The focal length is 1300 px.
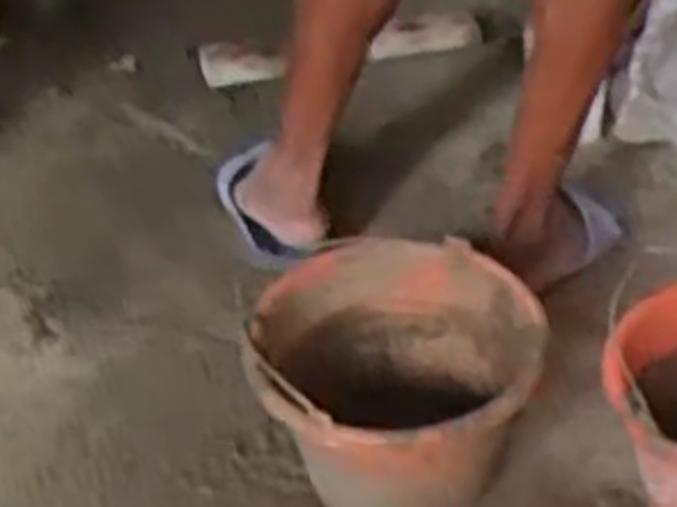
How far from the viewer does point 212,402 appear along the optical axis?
1139 mm

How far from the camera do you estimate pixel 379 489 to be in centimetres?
106.2

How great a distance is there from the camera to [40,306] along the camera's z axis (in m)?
1.255

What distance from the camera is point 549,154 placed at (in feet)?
3.816

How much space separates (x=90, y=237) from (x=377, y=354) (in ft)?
1.214

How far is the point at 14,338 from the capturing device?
1.209 meters

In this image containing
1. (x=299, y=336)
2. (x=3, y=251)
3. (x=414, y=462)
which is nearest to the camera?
(x=414, y=462)

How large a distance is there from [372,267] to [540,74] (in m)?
0.216

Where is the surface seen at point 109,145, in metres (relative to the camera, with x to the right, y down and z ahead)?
(-0.256, -0.121, 1.456)

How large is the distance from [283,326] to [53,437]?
0.218m

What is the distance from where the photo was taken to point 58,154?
4.590 feet

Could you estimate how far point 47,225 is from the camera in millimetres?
1324

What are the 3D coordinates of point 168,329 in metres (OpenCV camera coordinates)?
(-0.156, 0.069, 1.205)

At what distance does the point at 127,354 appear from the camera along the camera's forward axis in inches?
46.64

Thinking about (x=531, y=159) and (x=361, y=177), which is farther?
(x=361, y=177)

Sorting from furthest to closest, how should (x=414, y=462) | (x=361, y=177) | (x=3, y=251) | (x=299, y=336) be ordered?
(x=361, y=177) → (x=3, y=251) → (x=299, y=336) → (x=414, y=462)

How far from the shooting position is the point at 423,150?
147.5 cm

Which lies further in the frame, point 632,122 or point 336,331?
point 632,122

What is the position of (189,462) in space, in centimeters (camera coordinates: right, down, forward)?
(-12.3, 17.3, 108.8)

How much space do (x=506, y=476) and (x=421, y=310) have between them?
0.155 m

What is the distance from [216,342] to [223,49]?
46.4 cm

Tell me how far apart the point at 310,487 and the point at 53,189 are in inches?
18.37
